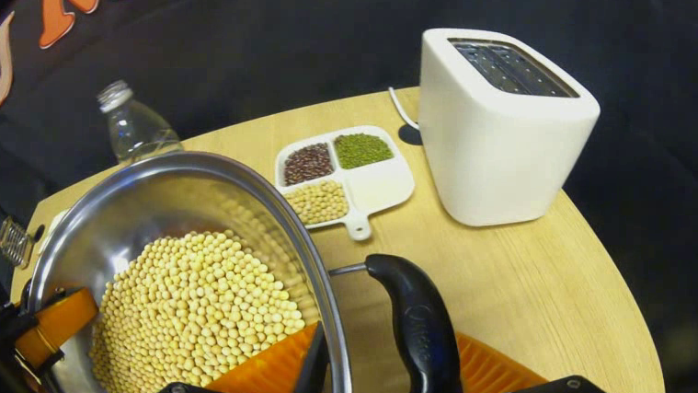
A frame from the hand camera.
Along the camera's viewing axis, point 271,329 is 6.4 inches out.
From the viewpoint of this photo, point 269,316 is 6.7 inches away.
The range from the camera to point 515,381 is 2.9 inches.
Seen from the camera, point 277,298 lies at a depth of 7.0 inches.
